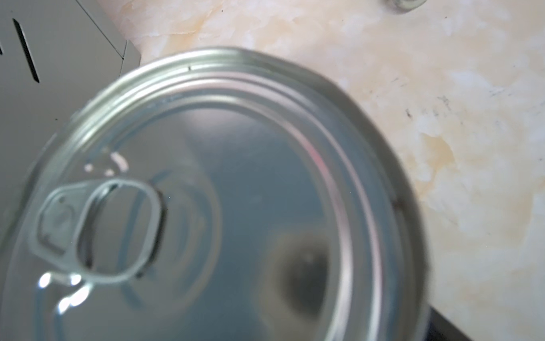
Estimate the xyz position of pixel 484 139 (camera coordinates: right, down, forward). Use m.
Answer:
(0.116, -0.018, 0.166)

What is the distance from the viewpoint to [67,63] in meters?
0.140

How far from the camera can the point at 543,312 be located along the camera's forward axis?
0.141m

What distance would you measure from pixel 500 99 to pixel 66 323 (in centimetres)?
22.8

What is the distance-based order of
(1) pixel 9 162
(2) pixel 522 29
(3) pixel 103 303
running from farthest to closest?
(2) pixel 522 29, (1) pixel 9 162, (3) pixel 103 303

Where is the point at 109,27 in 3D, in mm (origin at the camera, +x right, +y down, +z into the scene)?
(-125, -101, 179)

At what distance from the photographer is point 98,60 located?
0.166m

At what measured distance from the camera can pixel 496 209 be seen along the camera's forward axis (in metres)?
0.155

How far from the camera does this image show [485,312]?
0.466ft

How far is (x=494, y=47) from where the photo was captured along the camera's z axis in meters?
0.185

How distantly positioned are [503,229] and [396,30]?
0.429 ft

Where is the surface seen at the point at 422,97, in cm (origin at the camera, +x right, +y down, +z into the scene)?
(9.2, -4.4, 17.8)

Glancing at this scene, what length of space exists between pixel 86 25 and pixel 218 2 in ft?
0.396

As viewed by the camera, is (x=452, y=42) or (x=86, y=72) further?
(x=452, y=42)

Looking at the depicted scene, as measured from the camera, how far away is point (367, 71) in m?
0.189

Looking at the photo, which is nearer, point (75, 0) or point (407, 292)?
point (407, 292)

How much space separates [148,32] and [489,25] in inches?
10.56

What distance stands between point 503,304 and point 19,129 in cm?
23.3

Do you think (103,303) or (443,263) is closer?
(103,303)

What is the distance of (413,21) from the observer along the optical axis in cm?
19.8

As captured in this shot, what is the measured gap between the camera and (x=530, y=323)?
0.459ft

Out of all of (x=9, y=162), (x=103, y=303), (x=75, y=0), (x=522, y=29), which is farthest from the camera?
(x=522, y=29)
